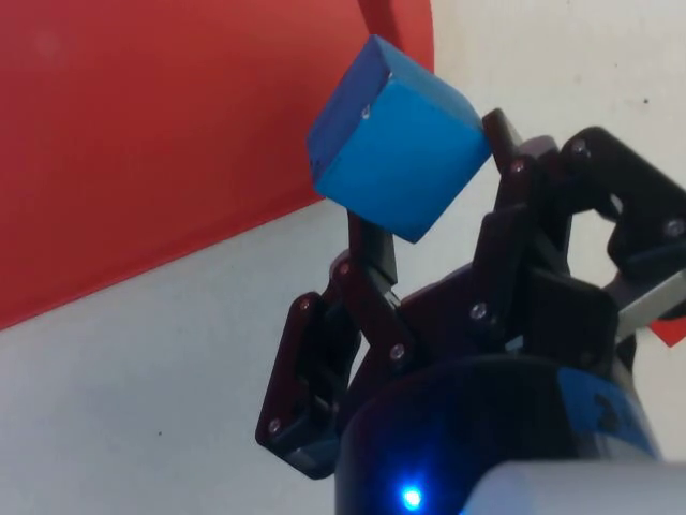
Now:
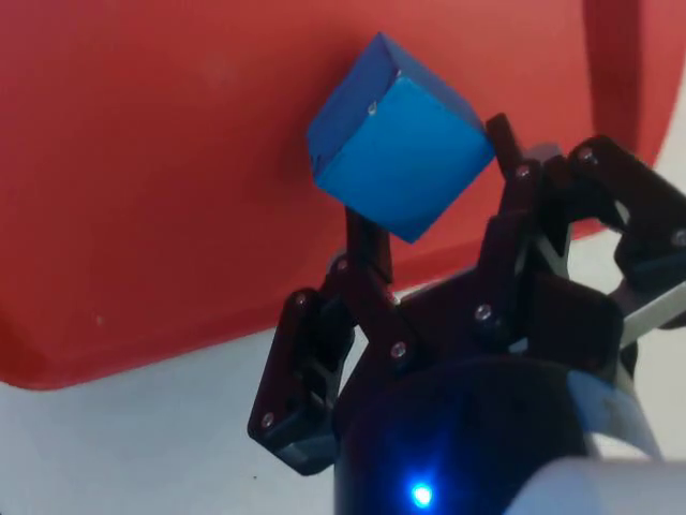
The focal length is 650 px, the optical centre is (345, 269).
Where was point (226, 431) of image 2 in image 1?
[121, 383]
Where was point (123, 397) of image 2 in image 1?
[21, 354]
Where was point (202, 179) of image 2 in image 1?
[48, 137]
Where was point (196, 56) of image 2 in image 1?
[22, 28]
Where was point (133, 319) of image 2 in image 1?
[14, 274]
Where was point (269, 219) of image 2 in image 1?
[115, 170]
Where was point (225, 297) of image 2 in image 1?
[92, 248]
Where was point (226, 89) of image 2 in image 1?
[53, 55]
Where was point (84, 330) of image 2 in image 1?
out of view
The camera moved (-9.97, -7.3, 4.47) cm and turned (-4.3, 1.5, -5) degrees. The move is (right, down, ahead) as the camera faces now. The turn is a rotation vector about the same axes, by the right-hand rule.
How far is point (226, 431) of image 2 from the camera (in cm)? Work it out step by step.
Match in image 1: (121, 383)
Lens distortion: small
With the camera's turn undone = (121, 383) rotated by (4.3, -1.5, 5) degrees = (97, 314)
Disparity in x = 97 - 226 = -129 px
Pixels from centre = 97 - 345 = -248 px
Depth = (focal length · move right - pixels from centre · move ahead) / disparity = (650 · (-9.97) - (-248) · 4.47) / (-129) = (-6480.5 - (-1108.56)) / (-129) = -5371.94 / (-129) = 41.6 cm
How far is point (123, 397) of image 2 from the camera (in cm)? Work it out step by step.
Match in image 1: (21, 354)
Lens distortion: small
With the camera's turn undone = (21, 354) rotated by (4.3, -1.5, 5) degrees = (-3, 276)
Disparity in x = -3 - 123 = -126 px
Pixels from centre = -3 - 345 = -348 px
Depth = (focal length · move right - pixels from centre · move ahead) / disparity = (650 · (-9.97) - (-348) · 4.47) / (-126) = (-6480.5 - (-1555.56)) / (-126) = -4924.94 / (-126) = 39.1 cm
